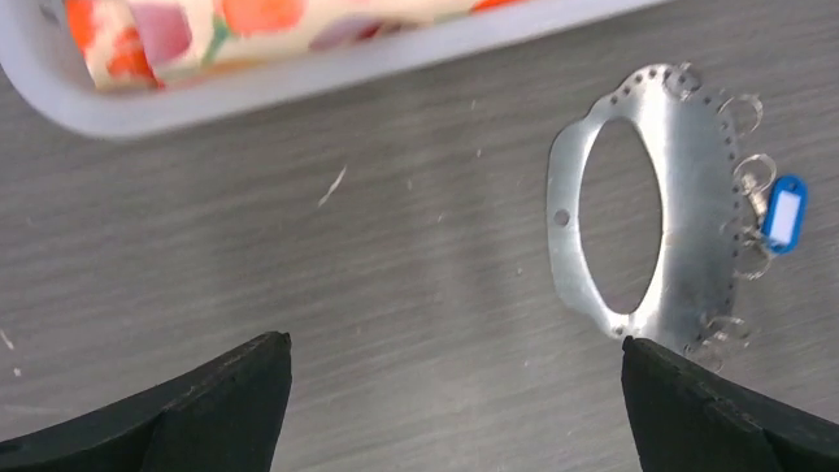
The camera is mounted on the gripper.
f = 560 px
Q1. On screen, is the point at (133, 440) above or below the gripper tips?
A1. below

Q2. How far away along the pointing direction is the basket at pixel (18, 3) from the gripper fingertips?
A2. 10.9 cm

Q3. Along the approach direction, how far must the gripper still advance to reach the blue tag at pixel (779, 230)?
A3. 15.5 cm

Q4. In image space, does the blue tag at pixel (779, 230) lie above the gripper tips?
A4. yes

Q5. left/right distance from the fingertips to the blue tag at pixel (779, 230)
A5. right 19.2 cm

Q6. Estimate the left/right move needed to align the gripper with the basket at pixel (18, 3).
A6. left 14.7 cm

